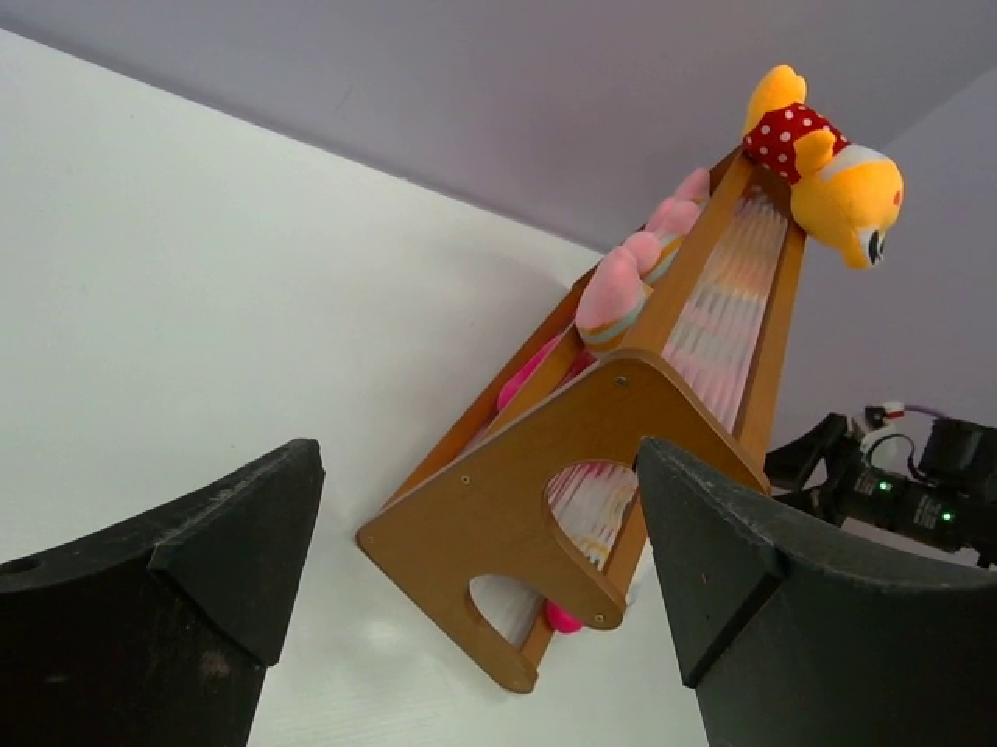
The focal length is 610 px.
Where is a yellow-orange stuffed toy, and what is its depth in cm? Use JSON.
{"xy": [846, 185], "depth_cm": 53.1}
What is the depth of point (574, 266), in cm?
87.1
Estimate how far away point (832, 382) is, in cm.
86.4
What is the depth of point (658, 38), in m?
0.639
